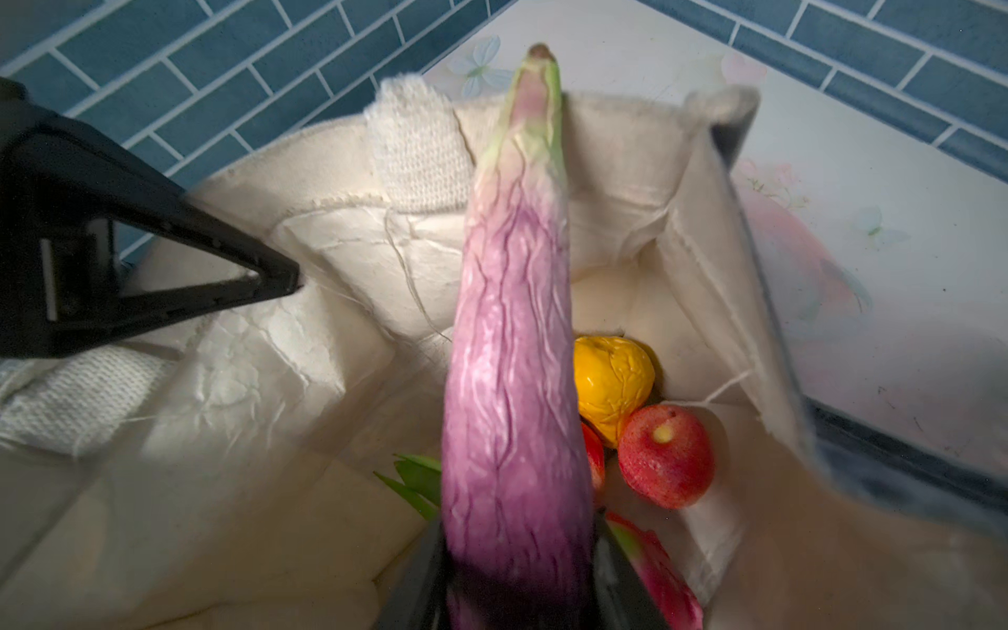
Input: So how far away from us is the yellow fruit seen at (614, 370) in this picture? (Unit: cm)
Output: 24.2 centimetres
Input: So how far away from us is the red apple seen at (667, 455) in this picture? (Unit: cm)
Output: 22.1 centimetres
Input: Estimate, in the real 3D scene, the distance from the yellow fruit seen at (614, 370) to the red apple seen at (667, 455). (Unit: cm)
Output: 5.8 centimetres
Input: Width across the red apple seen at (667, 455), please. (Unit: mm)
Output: 57 millimetres
